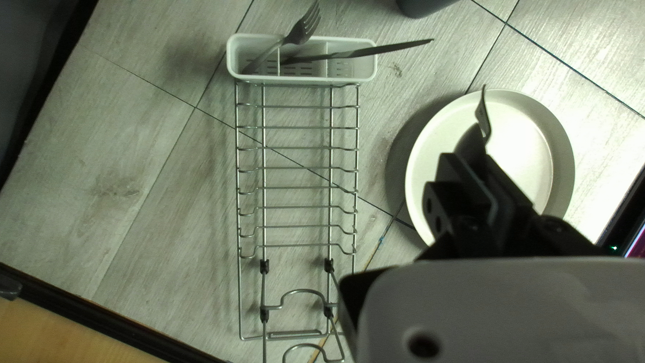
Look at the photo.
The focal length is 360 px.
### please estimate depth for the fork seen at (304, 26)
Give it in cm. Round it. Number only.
34

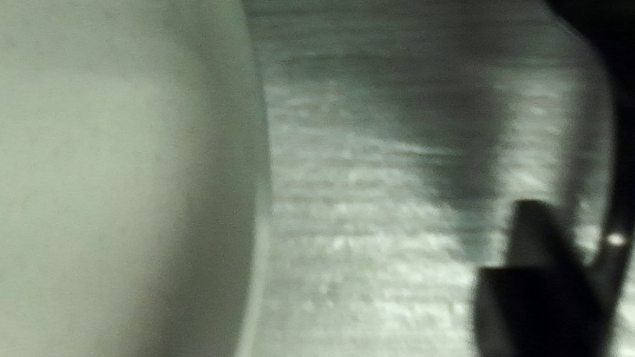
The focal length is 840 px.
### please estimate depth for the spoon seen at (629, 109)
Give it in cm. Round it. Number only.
15

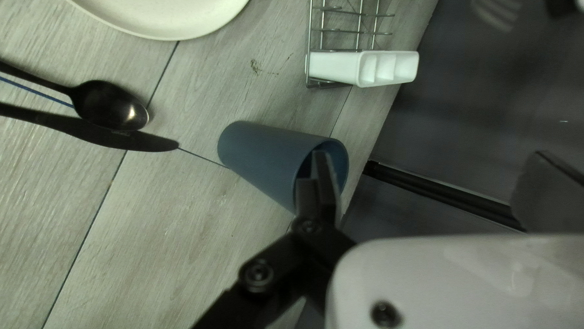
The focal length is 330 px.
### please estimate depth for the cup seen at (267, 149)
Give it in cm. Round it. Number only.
33

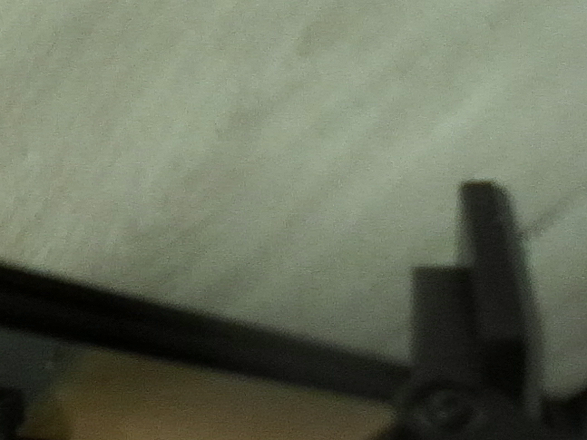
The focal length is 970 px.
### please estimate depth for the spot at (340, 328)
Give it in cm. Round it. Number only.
52

